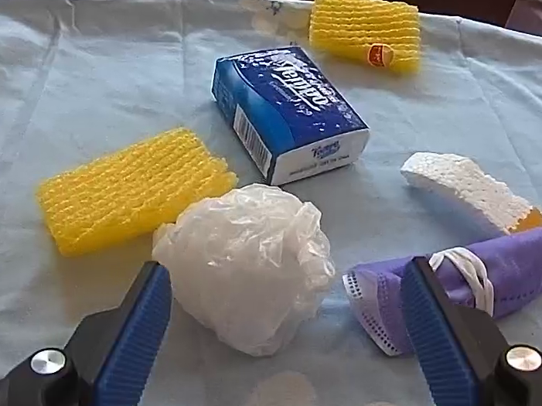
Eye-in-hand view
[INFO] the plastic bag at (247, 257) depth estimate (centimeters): 14.4
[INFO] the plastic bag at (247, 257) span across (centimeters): 5.4
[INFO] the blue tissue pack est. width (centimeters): 5.6
